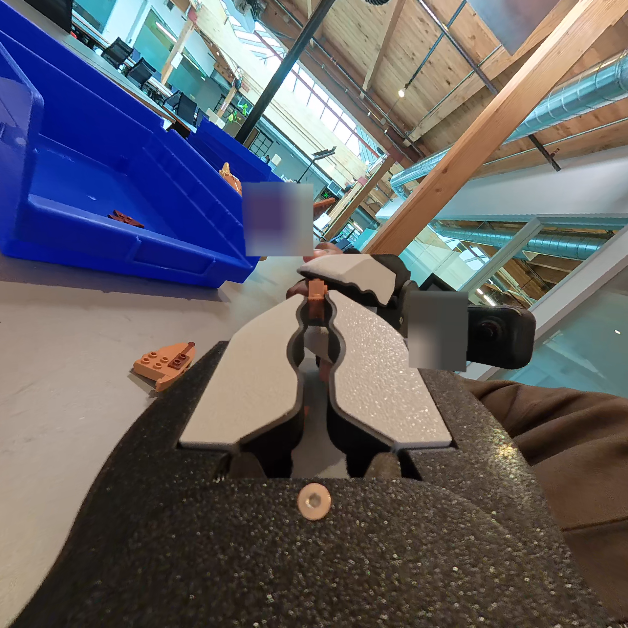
Please tell me the depth of the tan studded plate assembly at (165, 364) as seen from the camera. Reply in plain English.
The estimated depth of the tan studded plate assembly at (165, 364) from the camera is 0.2 meters.
Can you tell how far point (477, 173) is from the camera? Reply in plain English.
Looking through the camera, point (477, 173) is about 4.6 meters away.
Depth check: which is nearer the camera, the smooth grey worktop at (62, 342) or point (180, 18)? Reply in plain English.
Of the smooth grey worktop at (62, 342) and point (180, 18), the shallower in depth is the smooth grey worktop at (62, 342).
Could you estimate how far point (423, 13) is from the camera? Reply in plain English.
The z-distance from the camera to point (423, 13) is 3.1 meters.
